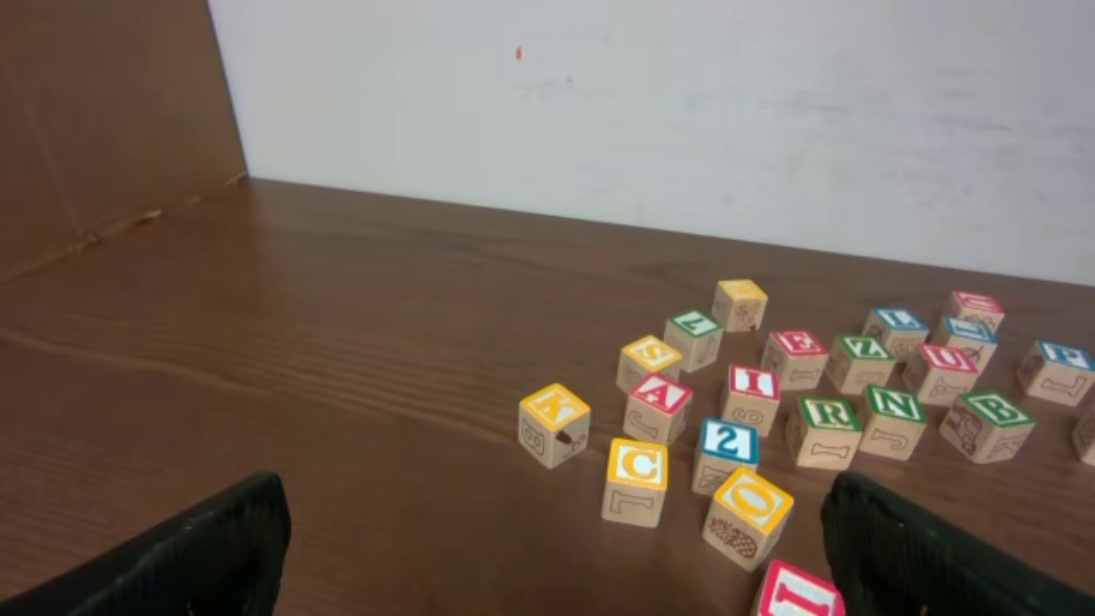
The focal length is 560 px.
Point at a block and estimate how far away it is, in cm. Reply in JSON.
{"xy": [553, 411], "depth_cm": 30.9}
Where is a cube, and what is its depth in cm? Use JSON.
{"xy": [986, 426], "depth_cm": 32.2}
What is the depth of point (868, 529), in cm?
8.3
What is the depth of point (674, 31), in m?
0.516
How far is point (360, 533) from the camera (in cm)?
27.2
